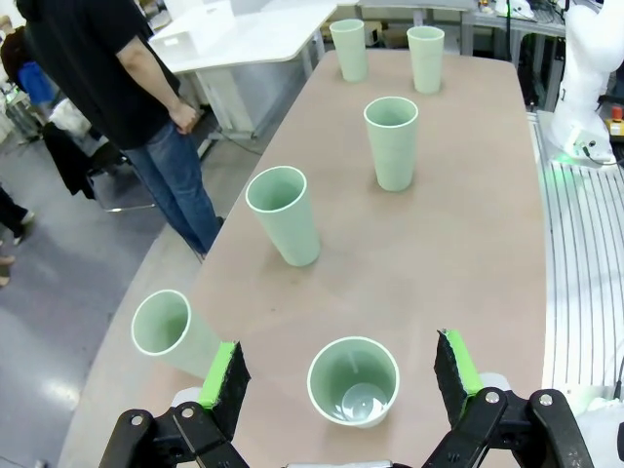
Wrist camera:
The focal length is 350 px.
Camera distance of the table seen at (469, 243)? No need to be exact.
555 mm.
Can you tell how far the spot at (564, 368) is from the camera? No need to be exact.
510 mm.
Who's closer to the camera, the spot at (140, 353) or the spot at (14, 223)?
The spot at (140, 353).
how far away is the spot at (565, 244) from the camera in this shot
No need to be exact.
650 mm.
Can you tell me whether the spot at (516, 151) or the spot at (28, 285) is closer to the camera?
The spot at (516, 151).
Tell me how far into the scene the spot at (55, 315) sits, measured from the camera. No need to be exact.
1885 mm.
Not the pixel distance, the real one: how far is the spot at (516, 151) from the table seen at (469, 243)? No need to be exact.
276 mm.
